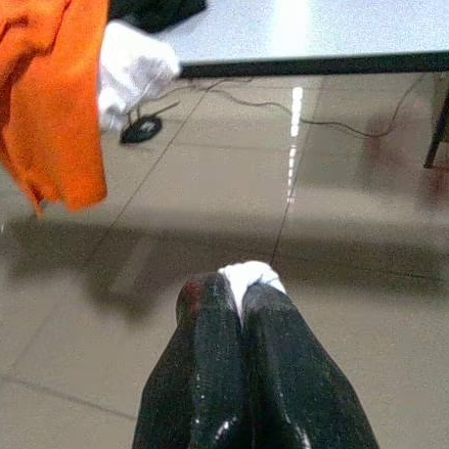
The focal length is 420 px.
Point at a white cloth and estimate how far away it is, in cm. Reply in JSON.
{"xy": [139, 65], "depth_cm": 47.1}
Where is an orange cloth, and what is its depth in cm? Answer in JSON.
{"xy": [28, 53], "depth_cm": 46.4}
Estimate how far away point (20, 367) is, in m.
0.982
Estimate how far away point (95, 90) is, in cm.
47.3
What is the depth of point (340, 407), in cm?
6.0
